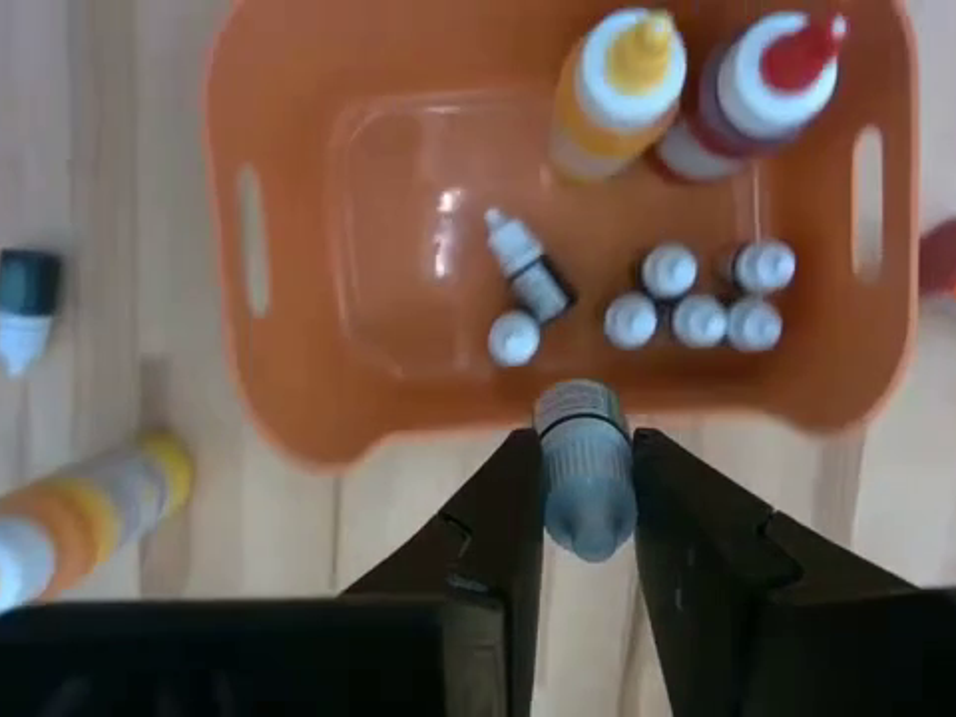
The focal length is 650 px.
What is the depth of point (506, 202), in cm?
26.0
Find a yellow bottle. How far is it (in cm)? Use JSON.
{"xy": [50, 528], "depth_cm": 19.1}
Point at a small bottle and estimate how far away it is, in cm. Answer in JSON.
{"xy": [536, 281], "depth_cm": 24.5}
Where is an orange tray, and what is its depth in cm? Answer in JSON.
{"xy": [383, 96], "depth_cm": 24.9}
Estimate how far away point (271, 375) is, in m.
0.199
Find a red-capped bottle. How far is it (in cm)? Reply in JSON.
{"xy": [767, 78], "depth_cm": 16.3}
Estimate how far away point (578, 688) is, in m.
0.291
